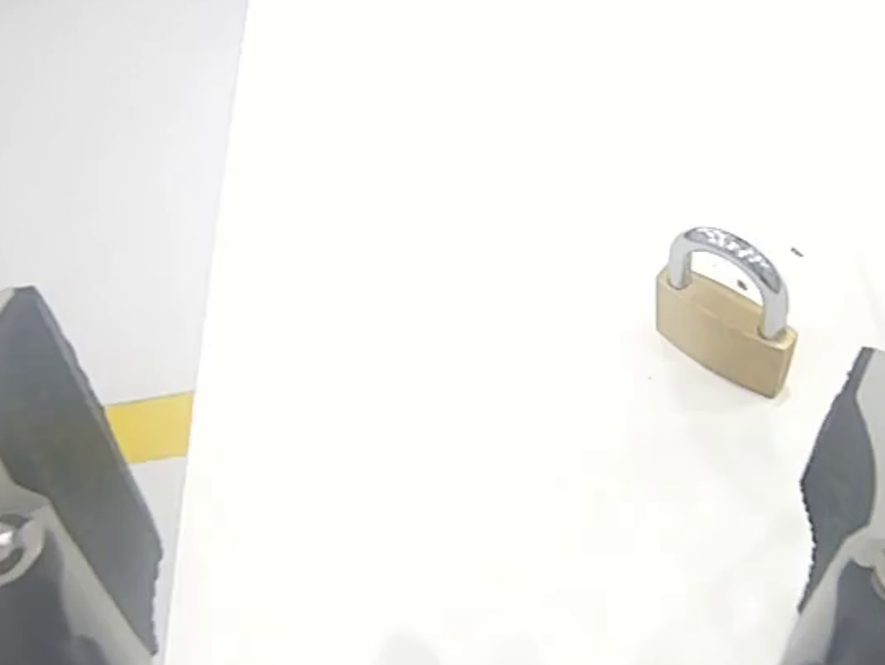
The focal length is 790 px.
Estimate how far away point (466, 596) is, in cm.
23.3
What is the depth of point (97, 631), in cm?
8.1
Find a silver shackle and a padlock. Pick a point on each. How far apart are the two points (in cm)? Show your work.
Silver shackle: at (718, 242), depth ≈ 21.4 cm
Padlock: at (739, 338), depth ≈ 23.2 cm
Offset across the image ≈ 2.9 cm
Depth offset = 23.2 − 21.4 = 1.8 cm
Total distance = √(offset across the image² + depth offset²) = √(2.9² + 1.8²) = 3.4 cm
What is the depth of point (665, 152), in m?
0.30
